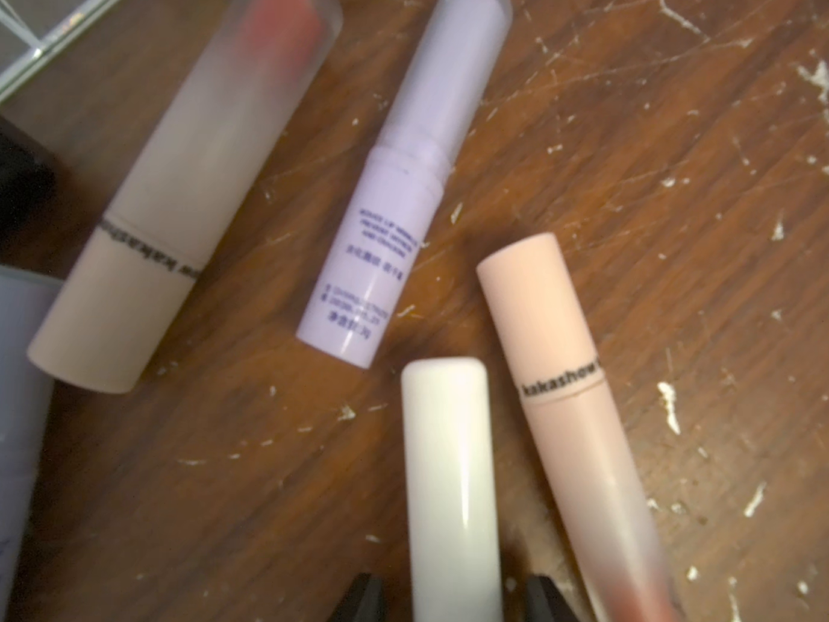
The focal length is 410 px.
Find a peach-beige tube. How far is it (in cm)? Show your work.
Position in the image: (546, 340)
Edge pixels: (546, 475), (628, 447)
Apparent span = sqrt((628 - 546)**2 + (475 - 447)**2) = 87 px
True span ~ 1.8 cm
Depth = focal length * true span / apparent span = 410 * 1.8 / 87 = 8.5 cm
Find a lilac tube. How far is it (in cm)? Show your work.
Position in the image: (397, 192)
Edge pixels: (374, 148), (446, 178)
Apparent span = sqrt((446 - 374)**2 + (178 - 148)**2) = 78 px
True span ~ 1.6 cm
Depth = focal length * true span / apparent span = 410 * 1.6 / 78 = 8.4 cm
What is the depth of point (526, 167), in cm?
10.2
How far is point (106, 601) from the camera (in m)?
0.09
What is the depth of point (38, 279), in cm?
8.5
